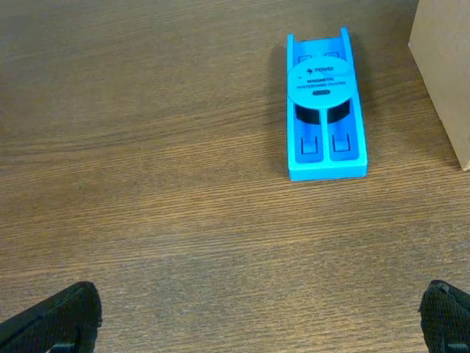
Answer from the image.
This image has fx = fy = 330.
Which side of centre would the blue magnetic whiteboard duster located at [326, 136] appear on in a copy of this photo wrongly mirrored left-to-right twice, left or right?
=> Right.
If you stood in front of the camera looking at it, would the blue magnetic whiteboard duster located at [326, 136] be on your left?
=> Yes.
